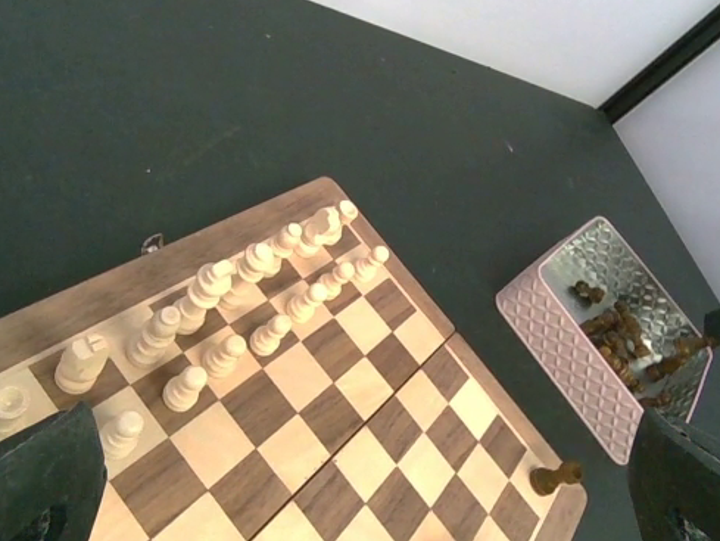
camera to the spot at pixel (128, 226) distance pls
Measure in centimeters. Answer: 33.5 centimeters.
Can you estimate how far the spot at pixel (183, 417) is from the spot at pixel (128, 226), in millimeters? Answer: Looks like 125 millimeters.
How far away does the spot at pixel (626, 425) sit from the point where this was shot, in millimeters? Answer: 448 millimeters, roughly.
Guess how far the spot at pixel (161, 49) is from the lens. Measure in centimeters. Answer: Estimated at 42.7 centimeters.
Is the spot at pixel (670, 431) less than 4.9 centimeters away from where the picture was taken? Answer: no
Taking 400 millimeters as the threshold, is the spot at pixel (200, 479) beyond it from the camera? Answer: no
